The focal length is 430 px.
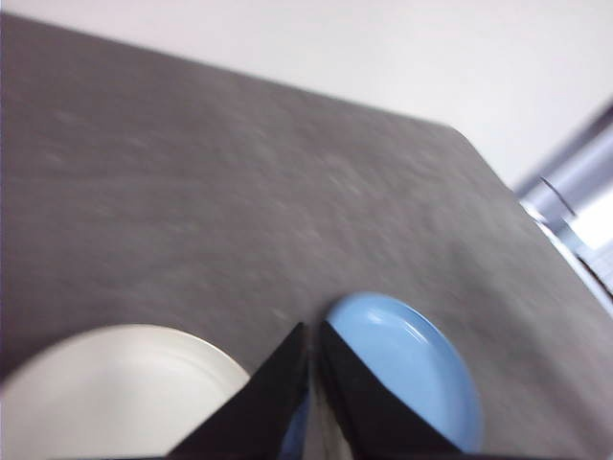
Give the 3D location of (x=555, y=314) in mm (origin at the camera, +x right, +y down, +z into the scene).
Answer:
(425, 149, 771)

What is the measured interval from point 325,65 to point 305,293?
50.7cm

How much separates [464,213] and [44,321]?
0.726 metres

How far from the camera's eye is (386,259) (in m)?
0.622

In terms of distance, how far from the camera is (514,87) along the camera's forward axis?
1095mm

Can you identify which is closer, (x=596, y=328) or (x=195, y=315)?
(x=195, y=315)

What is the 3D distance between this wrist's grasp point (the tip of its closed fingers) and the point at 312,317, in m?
0.360

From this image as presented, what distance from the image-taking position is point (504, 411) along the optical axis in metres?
0.541

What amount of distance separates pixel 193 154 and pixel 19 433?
0.356 meters

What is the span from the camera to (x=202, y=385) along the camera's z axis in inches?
14.23

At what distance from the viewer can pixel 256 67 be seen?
0.771 m

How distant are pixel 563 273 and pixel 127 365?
0.871 m

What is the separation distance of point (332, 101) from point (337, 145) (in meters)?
0.155

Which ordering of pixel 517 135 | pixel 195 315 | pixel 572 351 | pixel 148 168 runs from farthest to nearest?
pixel 517 135, pixel 572 351, pixel 148 168, pixel 195 315

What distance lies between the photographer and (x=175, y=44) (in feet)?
2.225

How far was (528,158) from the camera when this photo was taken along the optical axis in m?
1.435

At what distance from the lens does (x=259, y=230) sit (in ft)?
1.721

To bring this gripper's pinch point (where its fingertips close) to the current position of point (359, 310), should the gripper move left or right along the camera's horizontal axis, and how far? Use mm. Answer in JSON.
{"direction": "right", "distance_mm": 52}

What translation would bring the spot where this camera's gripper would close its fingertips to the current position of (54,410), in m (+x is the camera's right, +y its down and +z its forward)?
(-0.181, 0.095, 0.179)

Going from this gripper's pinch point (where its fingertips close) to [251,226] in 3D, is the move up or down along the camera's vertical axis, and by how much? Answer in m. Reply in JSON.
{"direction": "up", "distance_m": 0.034}

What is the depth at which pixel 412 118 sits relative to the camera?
1044mm

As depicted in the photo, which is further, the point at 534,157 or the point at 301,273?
the point at 534,157

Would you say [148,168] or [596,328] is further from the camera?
[596,328]

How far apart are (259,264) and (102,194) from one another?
17.6 cm

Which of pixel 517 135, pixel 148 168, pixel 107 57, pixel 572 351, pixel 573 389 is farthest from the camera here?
pixel 517 135

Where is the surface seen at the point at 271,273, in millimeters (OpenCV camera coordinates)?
(-48, 49, 489)

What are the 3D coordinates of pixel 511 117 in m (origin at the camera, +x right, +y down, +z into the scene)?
(0.541, -0.309, 1.195)
